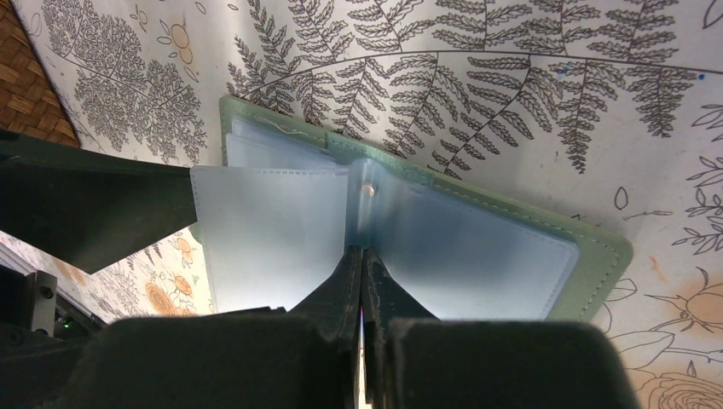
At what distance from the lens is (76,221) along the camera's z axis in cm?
13.7

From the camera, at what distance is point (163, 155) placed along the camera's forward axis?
0.20 metres

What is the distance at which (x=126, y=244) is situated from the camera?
15.4cm

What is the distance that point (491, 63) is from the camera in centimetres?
10.0

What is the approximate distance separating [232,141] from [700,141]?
0.16m

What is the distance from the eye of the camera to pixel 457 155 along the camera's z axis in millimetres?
116

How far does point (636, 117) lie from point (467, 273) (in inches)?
2.71

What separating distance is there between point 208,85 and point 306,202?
0.07 metres

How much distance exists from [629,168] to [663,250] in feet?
0.08

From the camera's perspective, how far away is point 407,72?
0.371ft

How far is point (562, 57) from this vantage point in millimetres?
91

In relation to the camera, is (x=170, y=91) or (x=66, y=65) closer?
(x=170, y=91)

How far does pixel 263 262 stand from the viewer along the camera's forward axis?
0.545ft

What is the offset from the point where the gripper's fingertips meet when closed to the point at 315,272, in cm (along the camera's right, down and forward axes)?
(-2.1, 1.0, 1.3)

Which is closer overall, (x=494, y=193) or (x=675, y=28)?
(x=675, y=28)

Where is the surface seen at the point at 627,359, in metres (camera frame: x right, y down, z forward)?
(0.083, 0.048, 0.116)

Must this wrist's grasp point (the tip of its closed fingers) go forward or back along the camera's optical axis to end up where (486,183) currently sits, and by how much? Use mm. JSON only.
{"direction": "back", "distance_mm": 34}

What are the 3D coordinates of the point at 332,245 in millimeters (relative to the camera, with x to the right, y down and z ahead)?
(-13, 16, 155)

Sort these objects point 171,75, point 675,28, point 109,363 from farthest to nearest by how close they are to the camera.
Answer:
point 171,75, point 675,28, point 109,363

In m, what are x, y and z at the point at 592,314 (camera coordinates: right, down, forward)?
(0.071, 0.033, 0.115)

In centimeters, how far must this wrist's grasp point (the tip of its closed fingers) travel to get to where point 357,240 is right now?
0.6

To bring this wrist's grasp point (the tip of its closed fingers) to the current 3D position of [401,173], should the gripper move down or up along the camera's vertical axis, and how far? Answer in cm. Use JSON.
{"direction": "up", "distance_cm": 3.1}

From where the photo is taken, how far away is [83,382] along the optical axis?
30 mm

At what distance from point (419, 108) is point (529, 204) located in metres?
0.04

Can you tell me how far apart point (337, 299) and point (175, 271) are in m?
0.22

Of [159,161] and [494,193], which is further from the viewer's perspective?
[159,161]

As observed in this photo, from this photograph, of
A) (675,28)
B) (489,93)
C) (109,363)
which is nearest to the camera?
(109,363)
